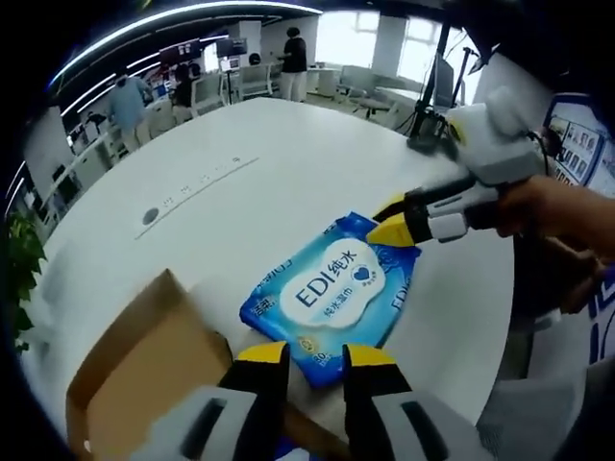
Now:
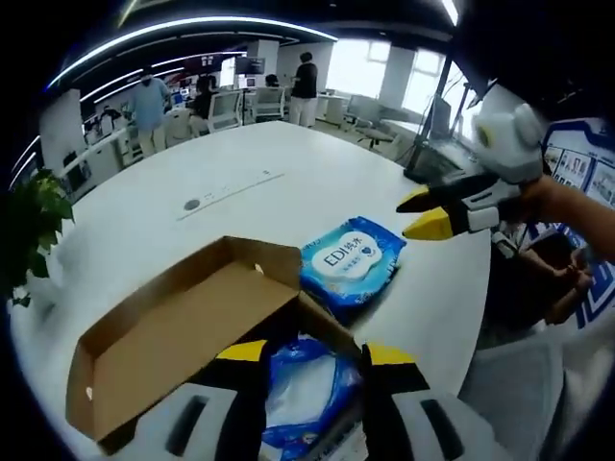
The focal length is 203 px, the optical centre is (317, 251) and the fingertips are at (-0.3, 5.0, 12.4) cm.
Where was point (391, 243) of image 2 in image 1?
[400, 256]
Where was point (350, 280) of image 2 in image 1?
[335, 331]
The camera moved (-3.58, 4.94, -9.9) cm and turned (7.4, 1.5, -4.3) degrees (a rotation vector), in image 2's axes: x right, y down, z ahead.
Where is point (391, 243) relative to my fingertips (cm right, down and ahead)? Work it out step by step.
Match in image 1: (400, 256)
Lens distortion: small
Without the rotation = (400, 256) rotated by (-7.4, -1.5, 4.3) degrees = (393, 288)
Disparity in y = 288 - 243 = 45 px
Pixels from centre = 288 - 251 = 37 px
Depth = (focal length · move down - pixels from centre · move ahead) / disparity = (203 · 4.94 - 37 · (-9.9)) / 45 = (1002.82 - (-366.3)) / 45 = 1369.12 / 45 = 30.4 cm
Right of the camera ≈ 11.7 cm
Down from the camera ≈ -1.2 cm
Offset = (right, down, depth) - fingertips = (11.7, -1.2, 30.4) - (-0.3, 5.0, 12.4) = (12.0, -6.2, 18.0) cm
Is that point where the fingertips would close? no
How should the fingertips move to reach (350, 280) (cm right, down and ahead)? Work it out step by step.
Match in image 1: (335, 331)
Lens distortion: small
Without the rotation = (335, 331) rotated by (-7.4, -1.5, 4.3) degrees = (323, 364)
Disparity in y = 364 - 280 = 84 px
Pixels from centre = 364 - 251 = 113 px
Depth = (focal length · move down - pixels from centre · move ahead) / disparity = (203 · 4.94 - 113 · (-9.9)) / 84 = (1002.82 - (-1118.7)) / 84 = 2121.52 / 84 = 25.3 cm
Right of the camera ≈ 4.2 cm
Down from the camera ≈ 3.8 cm
Offset = (right, down, depth) - fingertips = (4.2, 3.8, 25.3) - (-0.3, 5.0, 12.4) = (4.5, -1.2, 12.9) cm
Is that point where the fingertips would close? no
